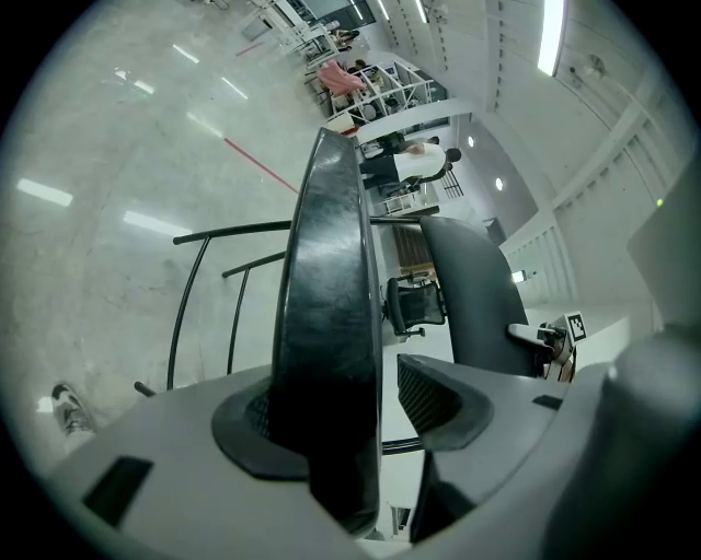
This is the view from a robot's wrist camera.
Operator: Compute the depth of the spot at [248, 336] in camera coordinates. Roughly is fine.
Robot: I'd estimate 640 mm.
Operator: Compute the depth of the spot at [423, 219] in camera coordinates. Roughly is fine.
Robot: I'd estimate 346 mm.
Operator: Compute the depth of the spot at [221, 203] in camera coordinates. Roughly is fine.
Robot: I'd estimate 612 mm.
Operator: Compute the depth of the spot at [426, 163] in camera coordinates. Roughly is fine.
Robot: I'd estimate 1676 mm.
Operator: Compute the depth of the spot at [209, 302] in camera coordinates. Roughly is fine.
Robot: I'd estimate 519 mm.
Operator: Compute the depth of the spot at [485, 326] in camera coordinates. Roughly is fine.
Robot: I'd estimate 236 mm.
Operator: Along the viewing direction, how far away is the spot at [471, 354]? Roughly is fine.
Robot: Estimated at 221 mm.
